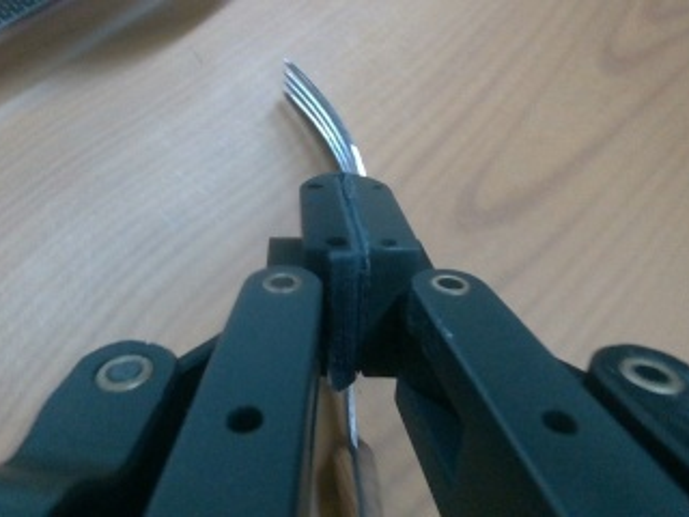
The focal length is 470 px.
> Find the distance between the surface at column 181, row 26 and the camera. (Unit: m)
Along the camera's viewing axis, the surface at column 181, row 26 is 0.136 metres out.
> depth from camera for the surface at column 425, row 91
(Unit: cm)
The surface at column 425, row 91 sits 16.0 centimetres from the camera.
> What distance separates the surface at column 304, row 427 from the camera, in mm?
Relative to the camera, the surface at column 304, row 427 sits at a depth of 52 millimetres.
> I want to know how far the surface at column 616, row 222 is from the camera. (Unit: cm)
The surface at column 616, row 222 appears at a camera distance of 17.8 centimetres.
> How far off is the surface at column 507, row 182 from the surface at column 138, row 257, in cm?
The distance of the surface at column 138, row 257 from the surface at column 507, row 182 is about 12.1 centimetres.
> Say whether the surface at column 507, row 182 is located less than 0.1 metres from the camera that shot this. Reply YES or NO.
NO.
